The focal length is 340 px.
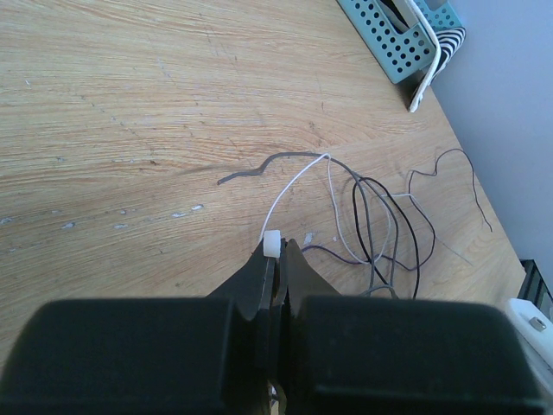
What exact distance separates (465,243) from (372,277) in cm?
26.1

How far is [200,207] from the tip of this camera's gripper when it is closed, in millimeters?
100

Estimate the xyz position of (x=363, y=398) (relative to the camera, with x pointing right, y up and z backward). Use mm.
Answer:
(7, -16, -29)

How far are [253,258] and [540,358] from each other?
11.3cm

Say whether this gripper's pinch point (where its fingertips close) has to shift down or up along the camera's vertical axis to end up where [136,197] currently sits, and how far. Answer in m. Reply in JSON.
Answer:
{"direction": "up", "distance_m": 0.025}

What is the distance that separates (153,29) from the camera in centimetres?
26.5

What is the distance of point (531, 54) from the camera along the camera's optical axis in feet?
2.025

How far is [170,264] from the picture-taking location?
0.208 m

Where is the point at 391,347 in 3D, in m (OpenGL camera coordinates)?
(0.011, -0.013, -0.031)

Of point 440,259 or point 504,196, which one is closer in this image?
point 440,259

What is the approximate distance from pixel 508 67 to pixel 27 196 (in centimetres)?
78.7

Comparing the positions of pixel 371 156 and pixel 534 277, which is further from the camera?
pixel 534 277

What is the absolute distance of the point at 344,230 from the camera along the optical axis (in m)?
0.331

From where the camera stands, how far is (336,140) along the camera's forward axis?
1.245ft

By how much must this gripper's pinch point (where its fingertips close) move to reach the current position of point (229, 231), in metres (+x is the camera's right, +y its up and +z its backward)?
(-0.028, 0.001, -0.094)

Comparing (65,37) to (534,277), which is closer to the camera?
(65,37)

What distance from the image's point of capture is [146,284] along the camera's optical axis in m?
0.194

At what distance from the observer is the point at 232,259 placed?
0.237m

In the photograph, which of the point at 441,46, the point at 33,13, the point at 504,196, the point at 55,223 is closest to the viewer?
the point at 55,223

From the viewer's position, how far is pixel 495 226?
24.75 inches

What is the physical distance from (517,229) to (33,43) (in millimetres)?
830

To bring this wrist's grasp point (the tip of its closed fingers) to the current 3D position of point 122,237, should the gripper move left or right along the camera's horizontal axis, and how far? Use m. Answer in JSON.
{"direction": "left", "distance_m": 0.083}

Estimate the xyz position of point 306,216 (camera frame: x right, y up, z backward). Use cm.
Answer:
(2.6, -0.7, -30.3)

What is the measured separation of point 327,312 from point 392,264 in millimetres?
353

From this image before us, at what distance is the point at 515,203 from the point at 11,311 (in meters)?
0.816

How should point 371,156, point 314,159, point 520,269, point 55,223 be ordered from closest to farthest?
point 55,223
point 314,159
point 371,156
point 520,269

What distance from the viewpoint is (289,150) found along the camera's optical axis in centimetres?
32.0
